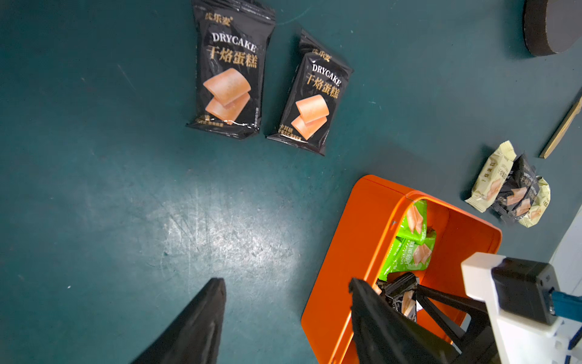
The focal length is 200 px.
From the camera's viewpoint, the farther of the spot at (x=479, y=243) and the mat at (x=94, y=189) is the spot at (x=479, y=243).
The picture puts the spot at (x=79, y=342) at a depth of 14.6cm.
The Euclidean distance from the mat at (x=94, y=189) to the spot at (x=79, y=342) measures 10.9cm.
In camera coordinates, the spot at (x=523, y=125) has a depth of 29.7cm.
